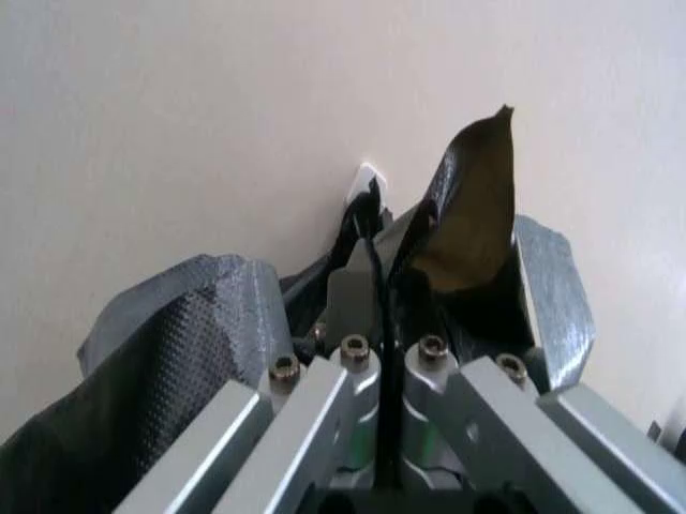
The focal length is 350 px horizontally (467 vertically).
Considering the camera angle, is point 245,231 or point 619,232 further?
point 619,232

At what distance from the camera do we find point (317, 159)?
1.352 feet

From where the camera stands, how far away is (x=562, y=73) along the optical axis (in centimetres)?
57.9

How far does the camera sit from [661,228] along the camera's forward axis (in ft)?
2.046

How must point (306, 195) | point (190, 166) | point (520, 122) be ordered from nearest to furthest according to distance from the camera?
point (190, 166) → point (306, 195) → point (520, 122)

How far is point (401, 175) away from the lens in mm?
484

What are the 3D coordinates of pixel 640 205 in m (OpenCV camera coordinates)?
(0.532, -0.075, 0.618)

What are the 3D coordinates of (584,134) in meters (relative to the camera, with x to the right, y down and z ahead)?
(0.447, -0.175, 0.637)

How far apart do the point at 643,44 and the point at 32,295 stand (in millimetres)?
858

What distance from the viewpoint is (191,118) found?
331 millimetres

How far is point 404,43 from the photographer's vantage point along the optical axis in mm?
433

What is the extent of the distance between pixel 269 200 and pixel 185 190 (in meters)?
0.088

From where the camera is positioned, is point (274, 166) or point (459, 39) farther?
point (459, 39)

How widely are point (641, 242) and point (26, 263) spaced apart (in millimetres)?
871

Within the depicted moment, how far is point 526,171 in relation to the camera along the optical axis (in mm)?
606

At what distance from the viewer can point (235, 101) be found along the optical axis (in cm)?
34.9

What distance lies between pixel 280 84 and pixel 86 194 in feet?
0.647

